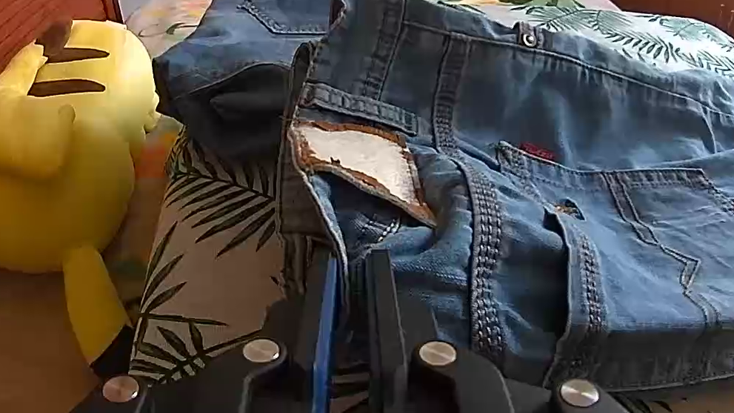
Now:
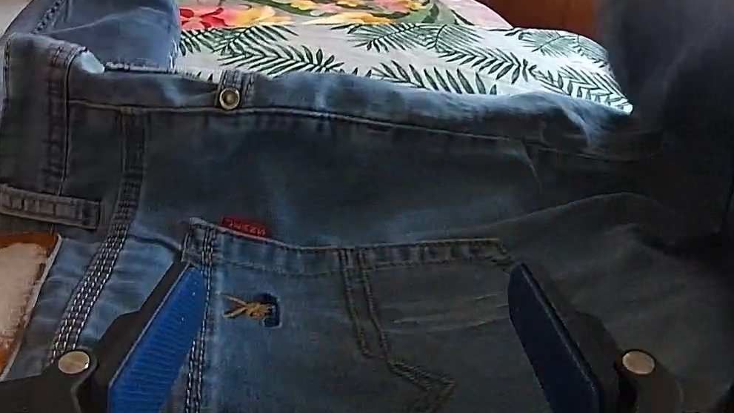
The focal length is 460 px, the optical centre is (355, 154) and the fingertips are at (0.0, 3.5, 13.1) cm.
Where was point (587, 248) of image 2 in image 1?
out of view
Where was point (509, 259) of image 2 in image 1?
[711, 184]
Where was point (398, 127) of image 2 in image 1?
[629, 80]
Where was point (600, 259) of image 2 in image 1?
out of view
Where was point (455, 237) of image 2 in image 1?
[676, 166]
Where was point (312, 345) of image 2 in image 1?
[611, 234]
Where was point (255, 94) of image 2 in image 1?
[544, 39]
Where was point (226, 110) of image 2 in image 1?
[527, 48]
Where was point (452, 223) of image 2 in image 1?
[665, 159]
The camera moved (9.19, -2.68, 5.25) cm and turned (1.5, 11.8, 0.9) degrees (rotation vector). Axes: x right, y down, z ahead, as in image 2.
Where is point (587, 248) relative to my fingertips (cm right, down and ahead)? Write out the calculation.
In image 1: out of view, so can't triangulate
Depth ≈ 20.2 cm
Right of the camera ≈ 11.5 cm
Down from the camera ≈ 4.6 cm
From the fingertips = (right, down, depth) - fingertips = (11.5, 4.6, 20.2) - (0.0, 3.5, 13.1) = (11.5, 1.1, 7.1) cm
If I closed now, would that point be between the fingertips? no
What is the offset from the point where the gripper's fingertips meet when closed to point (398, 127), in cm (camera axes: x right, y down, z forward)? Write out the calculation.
In image 1: (629, 80)
Lens distortion: too large to triangulate
Depth ≈ 21.8 cm
Right of the camera = (x - centre x) * depth / focal length = (398 - 355) * 21.8 / 460 = 2.0 cm
Down from the camera = (y - centre y) * depth / focal length = (127 - 154) * 21.8 / 460 = -1.3 cm
From the fingertips = (right, down, depth) - fingertips = (2.0, -1.3, 21.8) - (0.0, 3.5, 13.1) = (2.0, -4.8, 8.7) cm
If I closed now, would that point be between the fingertips? no
